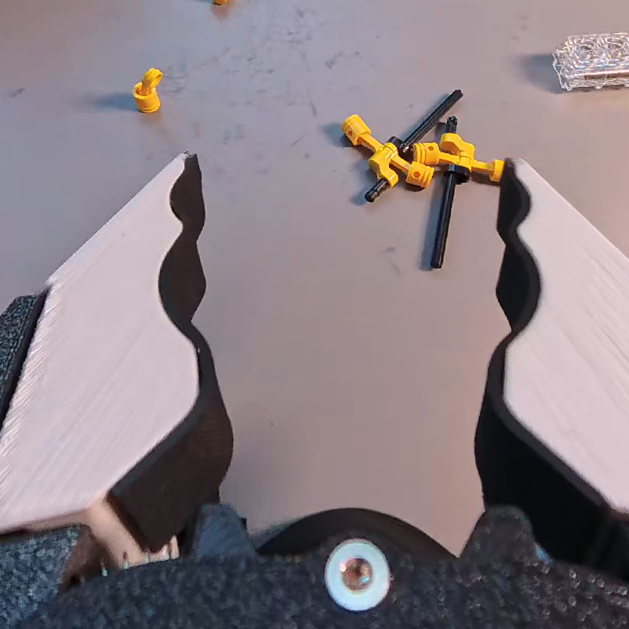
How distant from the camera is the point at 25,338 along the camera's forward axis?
0.087 m

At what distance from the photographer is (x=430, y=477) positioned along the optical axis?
19.8 cm

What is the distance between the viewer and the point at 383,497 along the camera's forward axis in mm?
195

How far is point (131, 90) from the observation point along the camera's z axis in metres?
0.240

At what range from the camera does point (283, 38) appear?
25.2 cm
